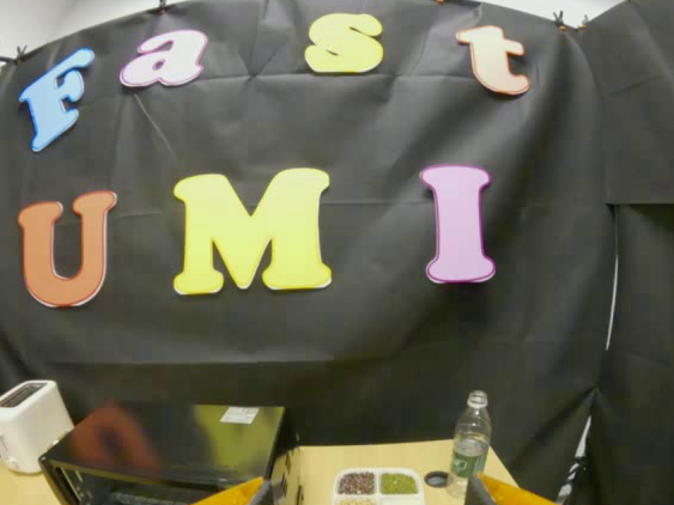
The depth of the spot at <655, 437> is 53.6 centimeters.
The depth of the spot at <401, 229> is 83.5 centimeters.
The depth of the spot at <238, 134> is 84.4 centimeters.
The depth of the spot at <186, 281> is 81.3 centimeters.
